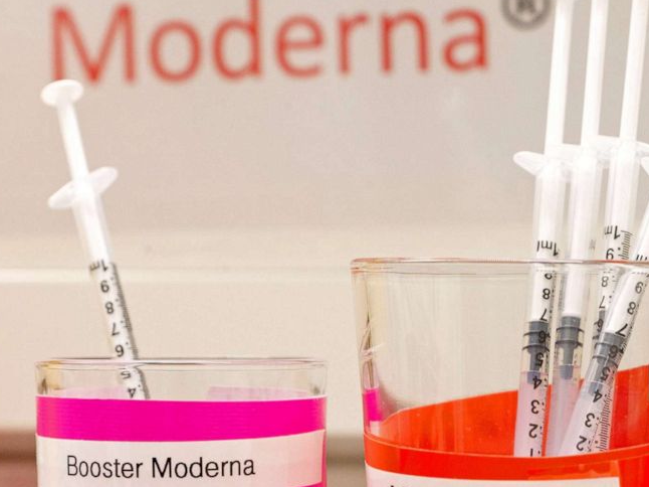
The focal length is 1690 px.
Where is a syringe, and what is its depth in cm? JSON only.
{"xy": [626, 143], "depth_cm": 40.8}
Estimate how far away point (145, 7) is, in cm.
57.8
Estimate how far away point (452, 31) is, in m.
0.57
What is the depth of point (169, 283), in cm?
57.5
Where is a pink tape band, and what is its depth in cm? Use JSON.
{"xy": [177, 419], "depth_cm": 41.0}
